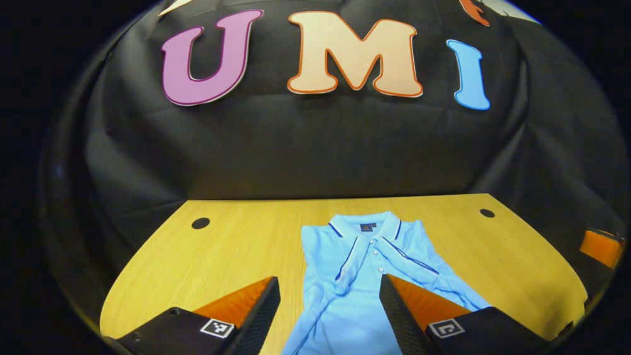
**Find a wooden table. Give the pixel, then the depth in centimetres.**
(232, 249), 36.6 centimeters

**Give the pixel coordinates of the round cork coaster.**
I can't spot any round cork coaster.

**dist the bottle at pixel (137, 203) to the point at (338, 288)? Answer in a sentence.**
No bottle in view, so I can't say.

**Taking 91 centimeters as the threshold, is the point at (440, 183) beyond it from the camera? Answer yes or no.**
No.

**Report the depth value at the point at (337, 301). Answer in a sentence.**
In camera coordinates, the point at (337, 301) has a depth of 24.1 centimeters.

